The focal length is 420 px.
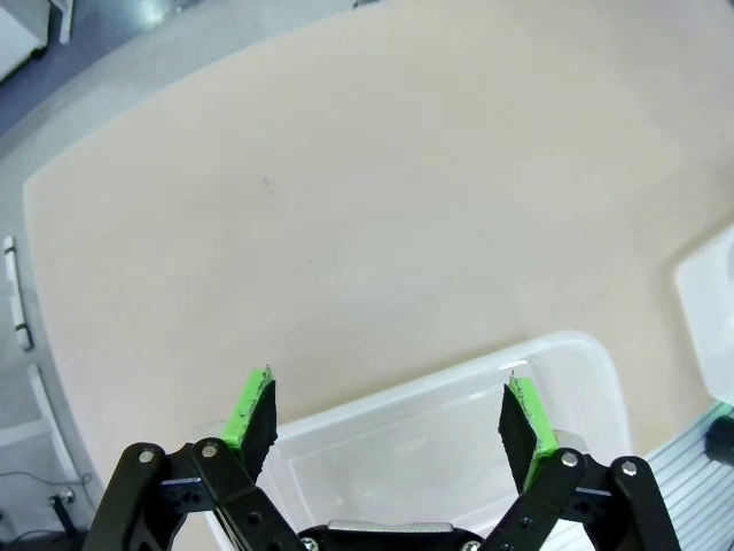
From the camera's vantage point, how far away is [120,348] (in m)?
0.38

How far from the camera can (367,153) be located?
0.39m

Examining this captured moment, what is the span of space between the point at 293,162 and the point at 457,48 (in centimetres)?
22.0

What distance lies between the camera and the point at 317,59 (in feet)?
1.32

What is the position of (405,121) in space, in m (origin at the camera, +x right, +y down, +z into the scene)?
(0.038, -0.160, 0.394)

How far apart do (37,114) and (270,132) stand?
5.721 ft

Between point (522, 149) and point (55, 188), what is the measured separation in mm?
543

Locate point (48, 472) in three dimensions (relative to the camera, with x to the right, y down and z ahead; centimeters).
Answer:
(-128.8, 77.2, 119.8)

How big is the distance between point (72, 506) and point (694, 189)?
2032 mm

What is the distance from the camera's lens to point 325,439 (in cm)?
36.9

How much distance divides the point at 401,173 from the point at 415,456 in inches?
10.54

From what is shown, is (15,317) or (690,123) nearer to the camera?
(690,123)

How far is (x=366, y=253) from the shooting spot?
0.38 metres

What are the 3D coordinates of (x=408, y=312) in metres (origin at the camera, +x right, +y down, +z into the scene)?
(0.038, 0.028, 0.377)

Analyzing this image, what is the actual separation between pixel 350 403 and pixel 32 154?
1.81 meters

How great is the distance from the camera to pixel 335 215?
387 mm

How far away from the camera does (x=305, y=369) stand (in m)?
0.38

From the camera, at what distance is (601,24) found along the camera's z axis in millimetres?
402

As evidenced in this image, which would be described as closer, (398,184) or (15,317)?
(398,184)

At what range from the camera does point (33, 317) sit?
4.081ft

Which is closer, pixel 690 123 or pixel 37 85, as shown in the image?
pixel 690 123
